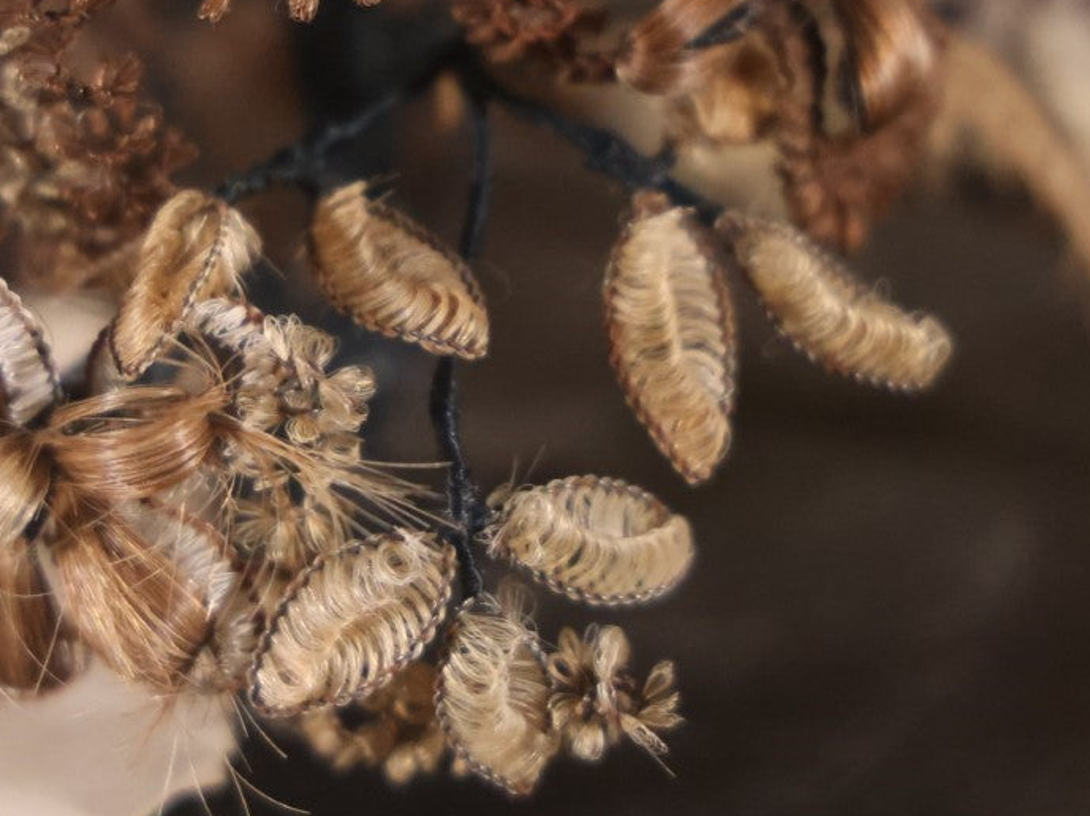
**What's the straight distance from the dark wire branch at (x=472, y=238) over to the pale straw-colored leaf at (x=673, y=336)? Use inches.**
0.8 in

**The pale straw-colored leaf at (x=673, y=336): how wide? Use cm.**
1.0 cm

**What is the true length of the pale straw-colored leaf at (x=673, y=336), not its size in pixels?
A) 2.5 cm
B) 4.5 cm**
A

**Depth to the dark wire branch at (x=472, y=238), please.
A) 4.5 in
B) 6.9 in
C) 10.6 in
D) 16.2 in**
C

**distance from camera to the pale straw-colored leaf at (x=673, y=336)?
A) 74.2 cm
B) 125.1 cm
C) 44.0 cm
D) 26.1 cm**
D

